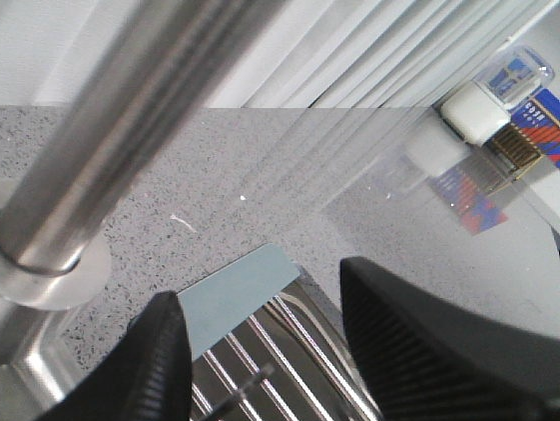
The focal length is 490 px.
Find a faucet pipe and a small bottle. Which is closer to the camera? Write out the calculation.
Faucet pipe: at (121, 131), depth ≈ 10.8 cm
Small bottle: at (495, 90), depth ≈ 146.4 cm
Comparison: 10.8 < 146.4
Closer: faucet pipe
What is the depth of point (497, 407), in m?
0.07
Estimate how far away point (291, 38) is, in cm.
48.4
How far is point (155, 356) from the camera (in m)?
0.09
